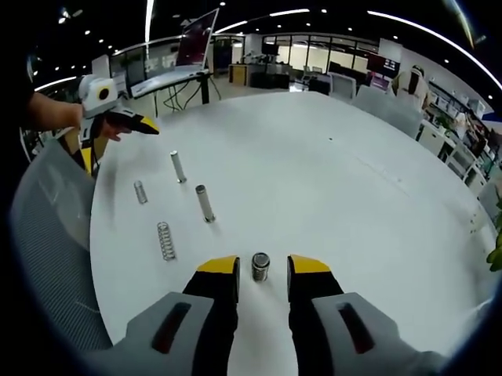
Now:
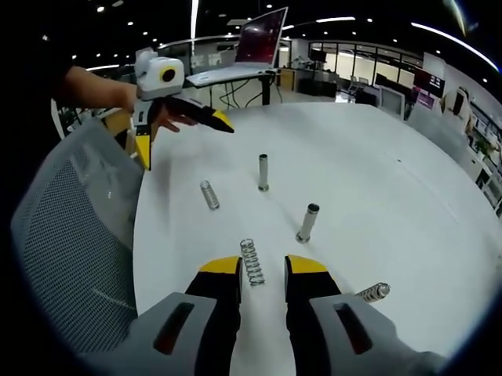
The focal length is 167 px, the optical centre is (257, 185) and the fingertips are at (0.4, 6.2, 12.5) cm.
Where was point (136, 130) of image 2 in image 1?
[82, 144]
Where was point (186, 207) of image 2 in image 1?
[124, 206]
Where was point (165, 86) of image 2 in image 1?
[102, 103]
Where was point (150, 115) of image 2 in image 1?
[93, 130]
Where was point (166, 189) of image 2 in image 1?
[112, 195]
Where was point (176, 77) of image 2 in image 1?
[110, 94]
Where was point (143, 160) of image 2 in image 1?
[87, 169]
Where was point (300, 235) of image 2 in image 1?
[206, 216]
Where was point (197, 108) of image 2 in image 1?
[129, 118]
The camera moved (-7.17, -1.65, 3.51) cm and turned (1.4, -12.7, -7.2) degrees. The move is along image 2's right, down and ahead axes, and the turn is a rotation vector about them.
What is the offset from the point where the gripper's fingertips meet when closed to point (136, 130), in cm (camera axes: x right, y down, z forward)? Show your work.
Match in image 1: (82, 144)
Lens distortion: too large to triangulate
Depth by eye ≈ 16.9 cm
Right of the camera ≈ -16.0 cm
Down from the camera ≈ -7.2 cm
From the fingertips = (right, down, depth) - fingertips = (-16.0, -7.2, 16.9) - (0.4, 6.2, 12.5) = (-16.4, -13.4, 4.4) cm
Between the fingers? no
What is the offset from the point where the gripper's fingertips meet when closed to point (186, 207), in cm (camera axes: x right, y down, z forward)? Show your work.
Match in image 1: (124, 206)
Lens distortion: too large to triangulate
Depth by eye ≈ 22.5 cm
Right of the camera ≈ -10.4 cm
Down from the camera ≈ 3.3 cm
From the fingertips = (right, down, depth) - fingertips = (-10.4, 3.3, 22.5) - (0.4, 6.2, 12.5) = (-10.8, -2.9, 10.0) cm
Between the fingers? no
